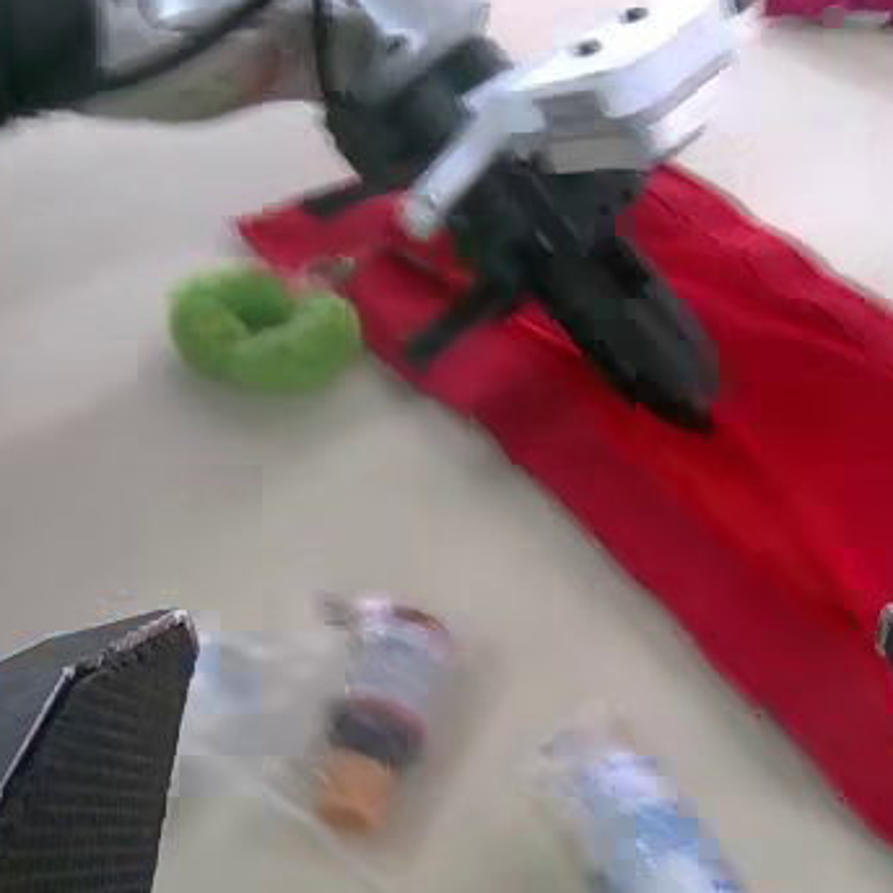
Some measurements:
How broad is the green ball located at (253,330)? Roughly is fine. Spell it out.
seven centimetres

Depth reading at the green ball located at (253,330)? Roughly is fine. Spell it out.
forty centimetres

